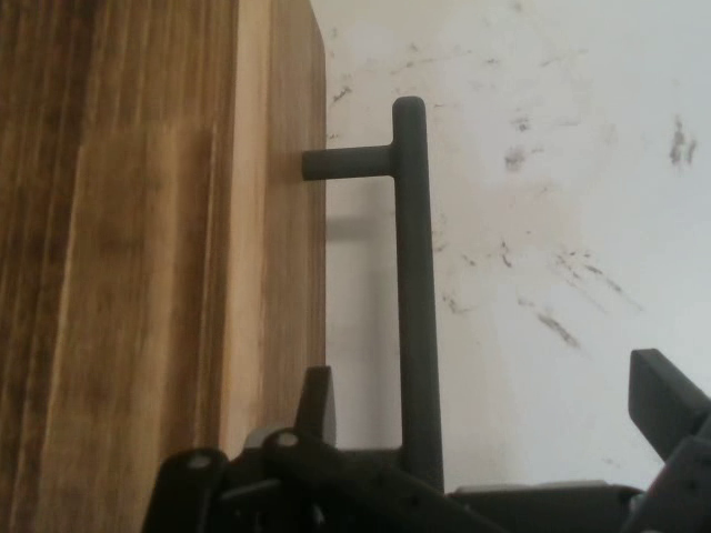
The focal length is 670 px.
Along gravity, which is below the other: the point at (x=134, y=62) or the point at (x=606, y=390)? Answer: The point at (x=606, y=390)
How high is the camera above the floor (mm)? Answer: 328 mm
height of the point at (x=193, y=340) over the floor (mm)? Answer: 133 mm
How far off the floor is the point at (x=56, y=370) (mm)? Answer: 137 mm
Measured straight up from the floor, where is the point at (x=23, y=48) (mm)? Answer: 137 mm
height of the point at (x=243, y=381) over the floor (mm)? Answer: 123 mm
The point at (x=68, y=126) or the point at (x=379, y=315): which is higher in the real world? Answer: The point at (x=68, y=126)
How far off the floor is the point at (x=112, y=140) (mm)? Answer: 137 mm
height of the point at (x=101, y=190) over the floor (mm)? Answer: 137 mm
